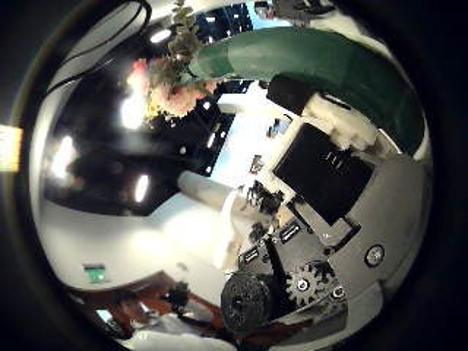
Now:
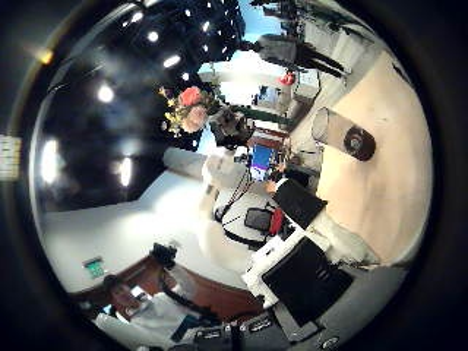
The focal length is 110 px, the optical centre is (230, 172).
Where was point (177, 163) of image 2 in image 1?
[191, 186]
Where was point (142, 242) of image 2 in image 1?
[149, 258]
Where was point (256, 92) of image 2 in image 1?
[270, 125]
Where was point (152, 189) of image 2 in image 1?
[164, 209]
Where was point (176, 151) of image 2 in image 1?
[191, 175]
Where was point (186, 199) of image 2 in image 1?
[197, 224]
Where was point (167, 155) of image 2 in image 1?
[182, 178]
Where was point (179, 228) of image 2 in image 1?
[188, 252]
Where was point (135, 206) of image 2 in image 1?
[144, 223]
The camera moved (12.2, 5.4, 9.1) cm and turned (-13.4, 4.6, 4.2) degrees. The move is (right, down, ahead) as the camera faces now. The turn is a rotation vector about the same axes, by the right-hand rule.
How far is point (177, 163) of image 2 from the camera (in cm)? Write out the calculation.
In image 1: (191, 186)
Lens distortion: small
Without the rotation = (191, 186) rotated by (13.4, -4.6, -4.2) degrees = (181, 163)
Shift in x = 181 − 177 = 4 px, too small to triangulate
Depth by eye ≈ 269.2 cm
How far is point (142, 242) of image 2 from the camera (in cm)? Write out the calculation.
In image 1: (149, 258)
Lens distortion: too large to triangulate
Depth by eye ≈ 120.3 cm
